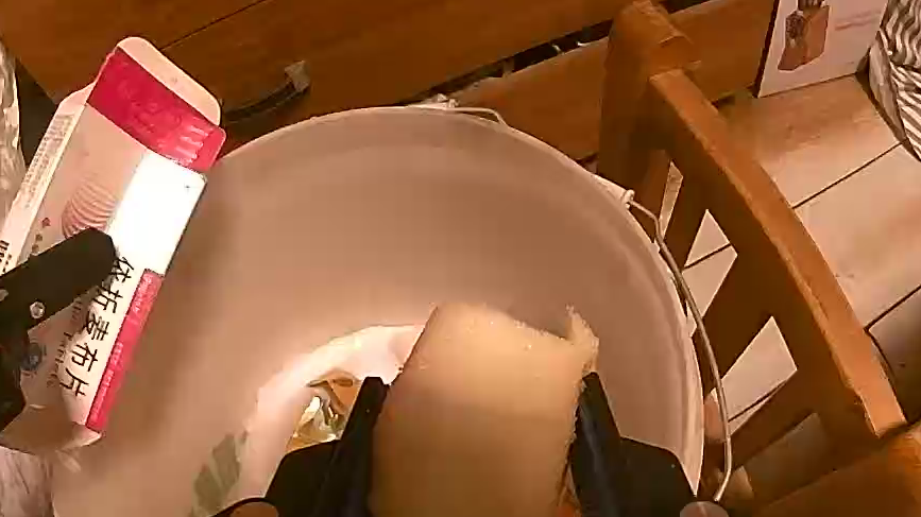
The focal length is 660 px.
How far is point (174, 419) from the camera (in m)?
0.286
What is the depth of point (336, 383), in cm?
35.0
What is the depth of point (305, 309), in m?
0.345
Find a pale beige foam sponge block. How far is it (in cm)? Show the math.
Location: (477, 421)
Opposite edges: (374, 444), (566, 456)
Size in pixels = √((566 − 374)² + (456 − 444)²) = 192 px
True size ≈ 3.1 cm
Distance = focal length × true size / size in pixels = 660 × 3.1 / 192 = 10.7 cm
